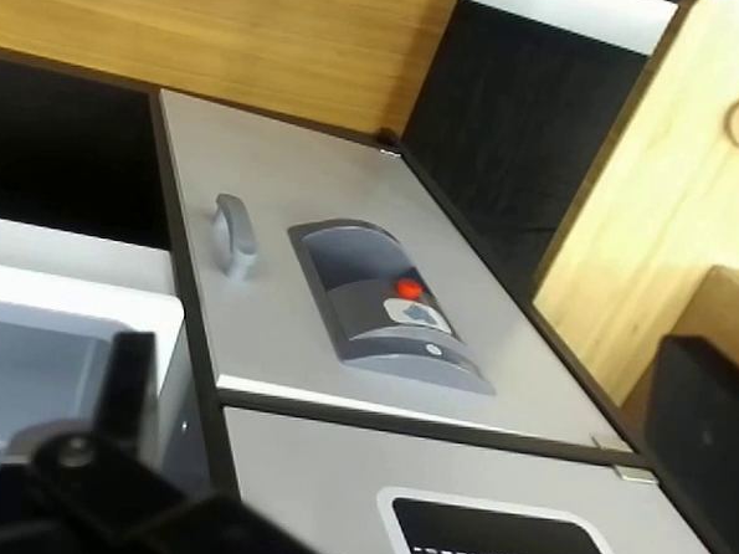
Estimate how far from the lens the door at pixel [301, 457] is.
1. 482 mm
2. 789 mm
3. 1293 mm
4. 294 mm
=> 1
How far from the camera would you say the spot at pixel [184, 246] is?
1. 637 mm
2. 397 mm
=> 1
Who's closer to the camera, the spot at pixel [581, 409] or the spot at pixel [390, 444]?
1. the spot at pixel [390, 444]
2. the spot at pixel [581, 409]
=> 1
So how far away from us is the spot at pixel [190, 19] in this picture?
1. 978 mm
2. 650 mm
=> 1
From this vantage point, how far off is the spot at pixel [632, 375]?
1. 934 mm
2. 1396 mm
=> 1
What's the z-distance of the spot at pixel [330, 455] from the camera?
1. 252 mm
2. 66 mm
3. 494 mm
4. 129 mm
=> 3
How far is it from the door at pixel [301, 457] over to the spot at pixel [330, 455] in mm?
=> 19 mm.
